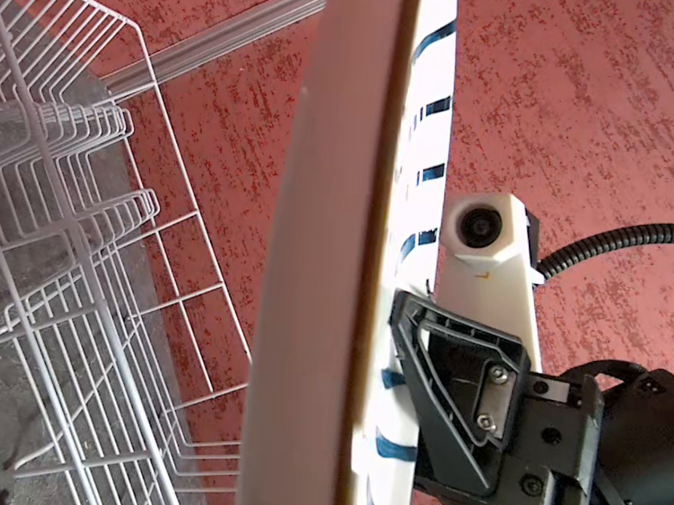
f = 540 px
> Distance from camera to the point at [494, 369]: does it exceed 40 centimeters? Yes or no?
no
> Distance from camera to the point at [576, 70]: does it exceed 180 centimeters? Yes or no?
no
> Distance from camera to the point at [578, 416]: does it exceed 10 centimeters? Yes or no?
yes
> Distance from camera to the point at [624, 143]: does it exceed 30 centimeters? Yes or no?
yes
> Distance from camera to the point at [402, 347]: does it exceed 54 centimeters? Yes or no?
no
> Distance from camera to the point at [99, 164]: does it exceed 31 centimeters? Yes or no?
yes
